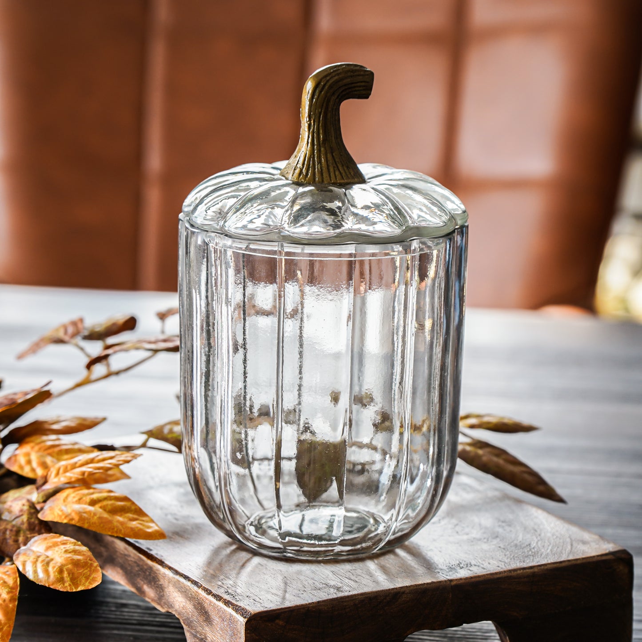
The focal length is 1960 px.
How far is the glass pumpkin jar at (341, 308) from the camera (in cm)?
96.3
